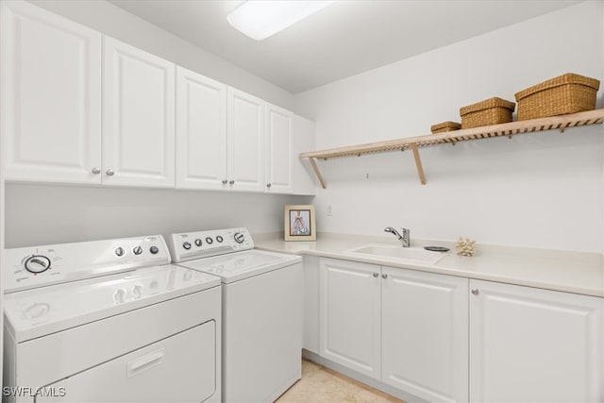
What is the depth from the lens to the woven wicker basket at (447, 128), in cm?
196.1
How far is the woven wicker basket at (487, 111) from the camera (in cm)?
176.9
